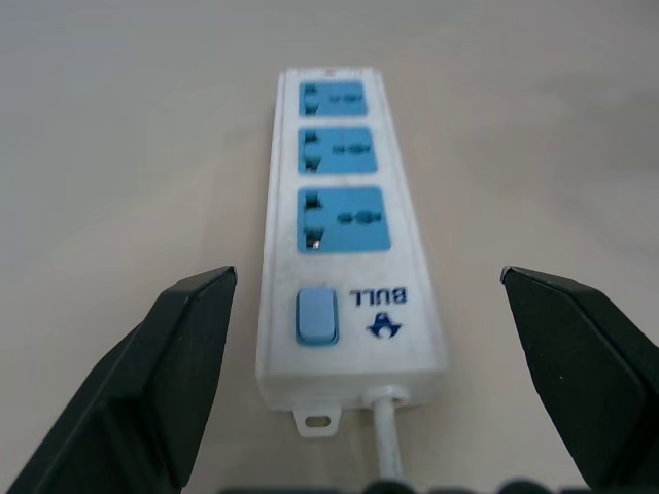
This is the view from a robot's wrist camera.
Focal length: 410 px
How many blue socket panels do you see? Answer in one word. Three
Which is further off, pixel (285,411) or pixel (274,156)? pixel (274,156)
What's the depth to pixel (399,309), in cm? 12.2
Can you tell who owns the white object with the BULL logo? No, I can't tell who owns it from the photo.
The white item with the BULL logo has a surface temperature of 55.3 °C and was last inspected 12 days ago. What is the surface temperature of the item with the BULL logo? 55.3 °C
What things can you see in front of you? A white power strip with a cord, a pale surface and dark gripper fingers
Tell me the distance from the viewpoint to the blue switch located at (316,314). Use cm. 11.7
